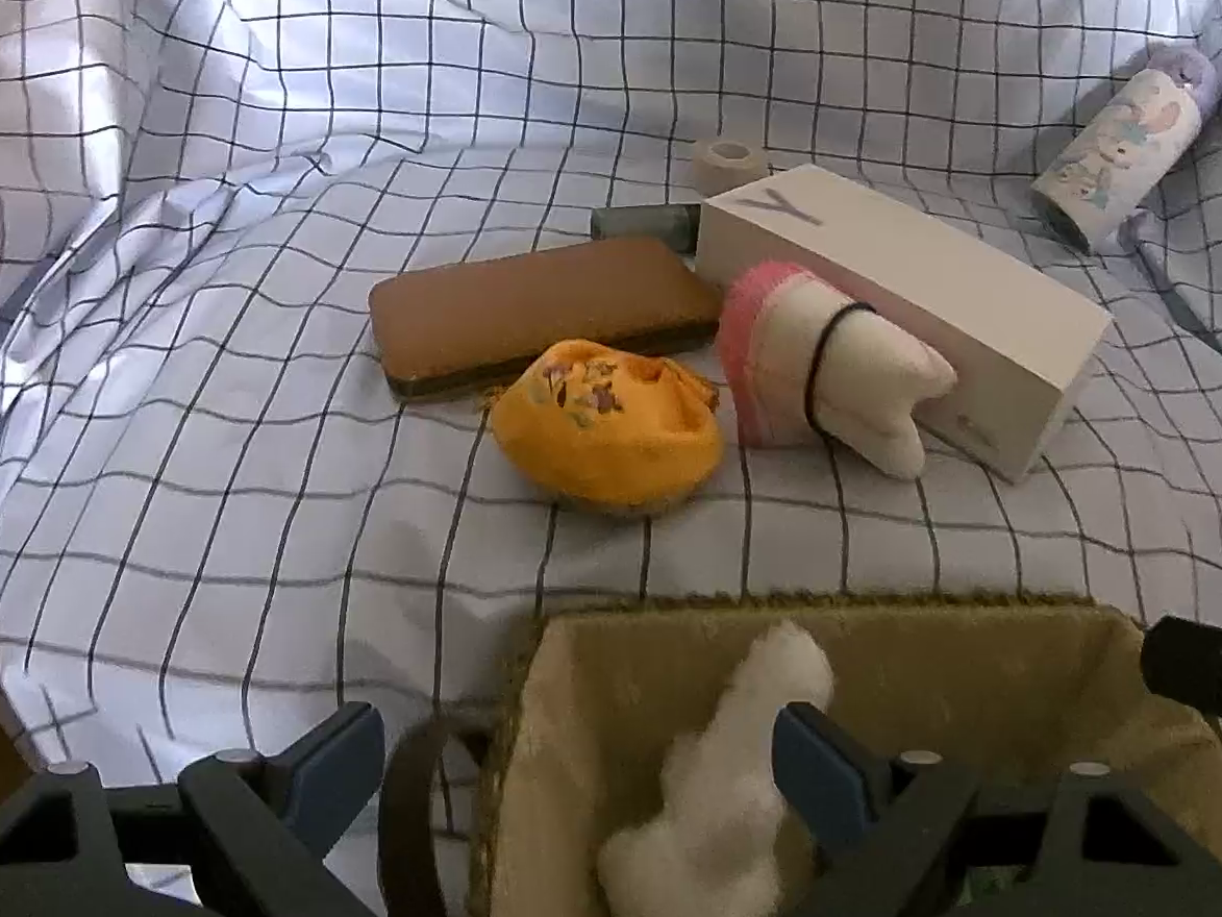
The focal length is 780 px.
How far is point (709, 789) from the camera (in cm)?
20.9
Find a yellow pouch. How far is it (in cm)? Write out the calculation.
Location: (619, 430)
Edge pixels: (495, 402), (721, 454)
Span in the image = √((721 − 495)² + (454 − 402)²) = 232 px
Physical span ≈ 7.8 cm
Distance = focal length × physical span / span in the image = 780 × 7.8 / 232 = 26.2 cm
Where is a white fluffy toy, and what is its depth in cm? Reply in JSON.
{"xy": [700, 868], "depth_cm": 20.8}
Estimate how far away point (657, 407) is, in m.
0.249
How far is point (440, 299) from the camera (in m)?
0.331
